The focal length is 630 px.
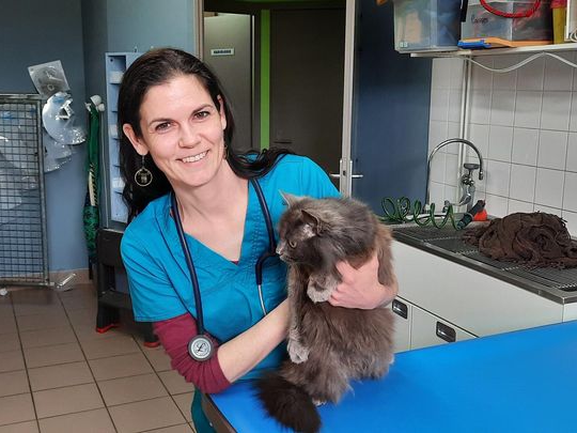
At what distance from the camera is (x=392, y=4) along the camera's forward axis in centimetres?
292

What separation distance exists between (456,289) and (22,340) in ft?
8.63

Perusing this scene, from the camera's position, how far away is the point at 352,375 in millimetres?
1161

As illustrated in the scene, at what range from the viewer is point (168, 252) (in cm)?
130

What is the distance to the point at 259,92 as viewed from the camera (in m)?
5.47

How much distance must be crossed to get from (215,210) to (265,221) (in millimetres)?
112

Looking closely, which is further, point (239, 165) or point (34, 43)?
point (34, 43)

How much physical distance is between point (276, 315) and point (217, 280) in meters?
0.19

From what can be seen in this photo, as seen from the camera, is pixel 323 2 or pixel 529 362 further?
pixel 323 2

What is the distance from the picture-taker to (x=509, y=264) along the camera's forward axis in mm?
2186

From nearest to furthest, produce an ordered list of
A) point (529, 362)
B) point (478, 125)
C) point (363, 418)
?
1. point (363, 418)
2. point (529, 362)
3. point (478, 125)

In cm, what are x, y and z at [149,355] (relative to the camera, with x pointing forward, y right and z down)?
(352, -77, 77)

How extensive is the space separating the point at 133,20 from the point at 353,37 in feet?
5.33

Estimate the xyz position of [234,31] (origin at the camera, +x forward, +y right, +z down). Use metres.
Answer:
(5.41, -0.46, -1.58)

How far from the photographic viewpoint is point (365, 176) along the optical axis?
305 cm

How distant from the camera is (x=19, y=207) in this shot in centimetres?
456

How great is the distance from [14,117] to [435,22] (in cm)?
306

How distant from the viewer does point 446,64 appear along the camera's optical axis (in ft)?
10.0

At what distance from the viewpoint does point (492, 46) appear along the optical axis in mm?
2346

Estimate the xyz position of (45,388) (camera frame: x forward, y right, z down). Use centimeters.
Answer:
(311, -119, 84)

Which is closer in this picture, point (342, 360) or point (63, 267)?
point (342, 360)

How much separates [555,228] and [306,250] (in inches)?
54.2

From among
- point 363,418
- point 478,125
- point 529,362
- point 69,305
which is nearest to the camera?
point 363,418
